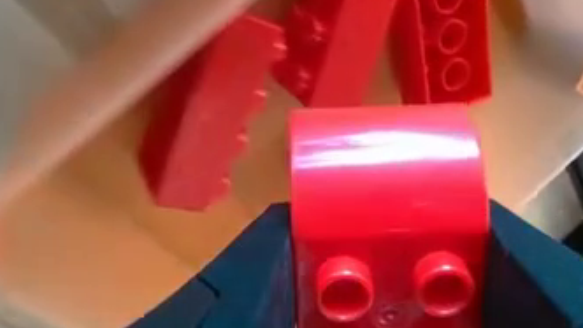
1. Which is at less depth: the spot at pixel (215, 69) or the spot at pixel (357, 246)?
the spot at pixel (357, 246)
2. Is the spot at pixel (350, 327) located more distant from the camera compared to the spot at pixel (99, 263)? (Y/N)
N
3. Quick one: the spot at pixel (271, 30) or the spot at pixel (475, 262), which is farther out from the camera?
the spot at pixel (271, 30)
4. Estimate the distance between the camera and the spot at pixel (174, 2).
18.5 cm
